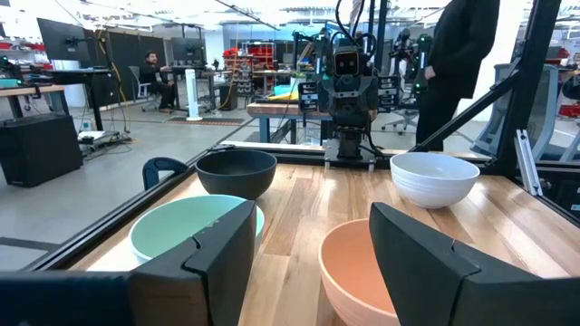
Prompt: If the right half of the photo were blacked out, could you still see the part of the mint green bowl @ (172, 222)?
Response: Yes.

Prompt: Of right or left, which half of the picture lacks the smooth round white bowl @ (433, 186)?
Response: Left.

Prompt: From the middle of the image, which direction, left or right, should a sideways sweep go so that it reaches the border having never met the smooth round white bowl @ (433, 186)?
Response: Left.

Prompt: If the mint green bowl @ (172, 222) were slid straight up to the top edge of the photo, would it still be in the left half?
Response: Yes.

